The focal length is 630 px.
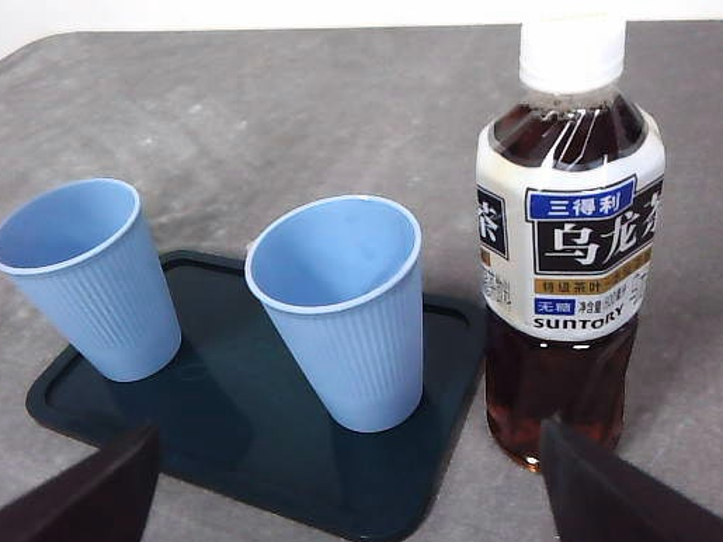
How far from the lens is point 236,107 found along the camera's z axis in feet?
2.12

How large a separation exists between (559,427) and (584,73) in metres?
0.12

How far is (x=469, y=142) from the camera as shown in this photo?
0.53 meters

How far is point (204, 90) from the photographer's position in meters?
0.69

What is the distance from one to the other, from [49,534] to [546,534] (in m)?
0.26

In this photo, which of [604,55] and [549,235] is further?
[549,235]

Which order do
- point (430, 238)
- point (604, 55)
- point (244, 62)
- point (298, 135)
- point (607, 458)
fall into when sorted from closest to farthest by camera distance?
point (607, 458) → point (604, 55) → point (430, 238) → point (298, 135) → point (244, 62)

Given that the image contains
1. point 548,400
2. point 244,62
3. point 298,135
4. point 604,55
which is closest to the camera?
point 604,55

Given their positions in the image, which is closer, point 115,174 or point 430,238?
point 430,238

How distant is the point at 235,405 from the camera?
1.185 feet

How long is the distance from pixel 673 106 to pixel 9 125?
0.67m

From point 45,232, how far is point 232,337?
0.12 metres

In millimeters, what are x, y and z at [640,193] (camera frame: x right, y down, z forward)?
(89, -25, 206)

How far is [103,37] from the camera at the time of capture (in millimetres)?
860

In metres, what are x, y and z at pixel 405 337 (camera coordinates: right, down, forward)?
(0.020, 0.031, 0.292)

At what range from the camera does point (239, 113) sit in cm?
63.8

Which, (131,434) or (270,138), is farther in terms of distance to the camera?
(270,138)

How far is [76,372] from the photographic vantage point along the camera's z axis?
40.0 cm

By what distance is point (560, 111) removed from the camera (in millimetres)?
202

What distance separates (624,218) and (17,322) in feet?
1.36

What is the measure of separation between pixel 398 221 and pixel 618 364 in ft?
0.38

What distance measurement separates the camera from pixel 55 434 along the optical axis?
0.37 meters

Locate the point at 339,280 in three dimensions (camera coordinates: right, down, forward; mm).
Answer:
(-12, 5, 334)
